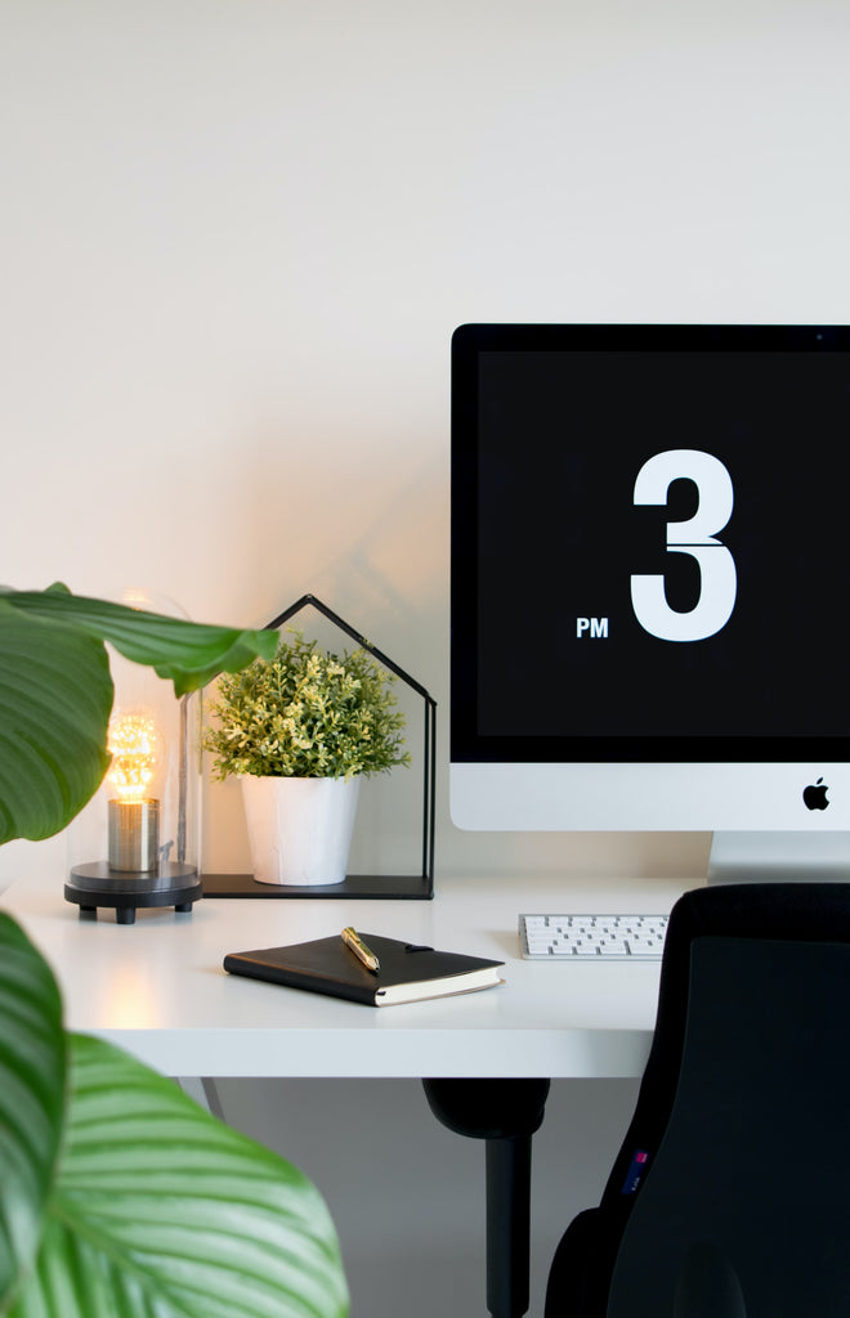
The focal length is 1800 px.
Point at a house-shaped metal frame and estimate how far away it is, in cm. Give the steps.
Location: (428, 806)
Edges: (340, 895), (385, 655)
Size in pixels = sqrt((385 - 340)^2 + (895 - 655)^2) = 244 px
True size ≈ 23.1 cm
Distance from the camera = focal length * true size / size in pixels = 1800 * 23.1 / 244 = 170.4 cm
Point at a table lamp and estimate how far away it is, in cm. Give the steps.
Location: (142, 797)
Edges: (128, 923), (162, 599)
Size in pixels = sqrt((162 - 128)^2 + (923 - 599)^2) = 326 px
True size ≈ 29.7 cm
Distance from the camera = focal length * true size / size in pixels = 1800 * 29.7 / 326 = 164.0 cm
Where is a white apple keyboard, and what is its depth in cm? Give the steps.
Location: (591, 937)
Edges: (519, 937), (663, 937)
Size in pixels = 663 - 519 = 144 px
True size ≈ 11.8 cm
Distance from the camera = focal length * true size / size in pixels = 1800 * 11.8 / 144 = 147.5 cm
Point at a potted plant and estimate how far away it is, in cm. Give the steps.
Location: (303, 753)
Edges: (287, 882), (317, 645)
Size in pixels = sqrt((317 - 287)^2 + (882 - 645)^2) = 239 px
True size ≈ 22.2 cm
Distance from the camera = focal length * true size / size in pixels = 1800 * 22.2 / 239 = 167.2 cm
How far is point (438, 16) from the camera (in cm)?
182.3
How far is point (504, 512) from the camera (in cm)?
161.9
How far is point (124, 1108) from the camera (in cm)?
82.2
